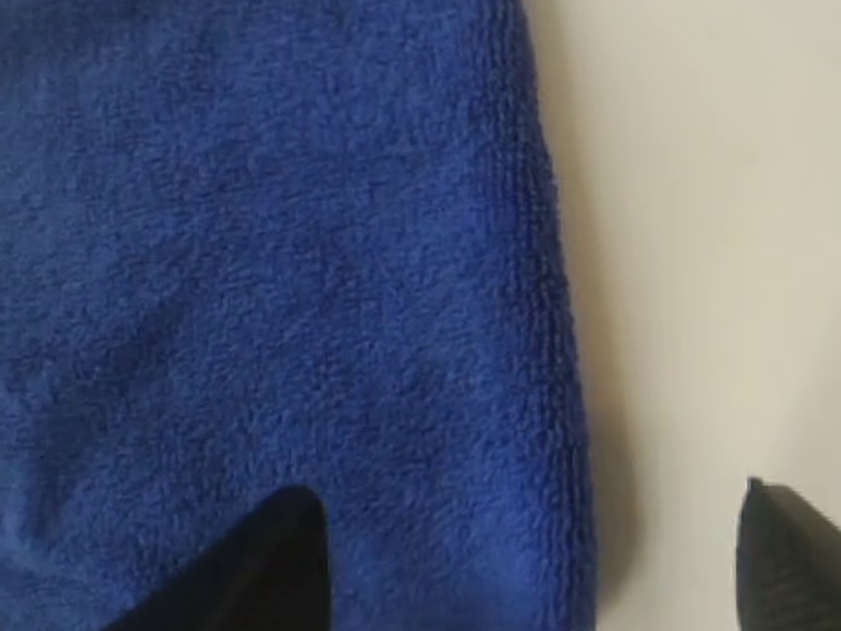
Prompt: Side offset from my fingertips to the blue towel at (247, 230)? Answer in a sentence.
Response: My estimate is 4.1cm left.

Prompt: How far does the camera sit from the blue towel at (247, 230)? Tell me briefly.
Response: 13.2cm, roughly.

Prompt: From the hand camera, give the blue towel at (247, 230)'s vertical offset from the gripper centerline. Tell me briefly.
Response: About 3.6cm up.

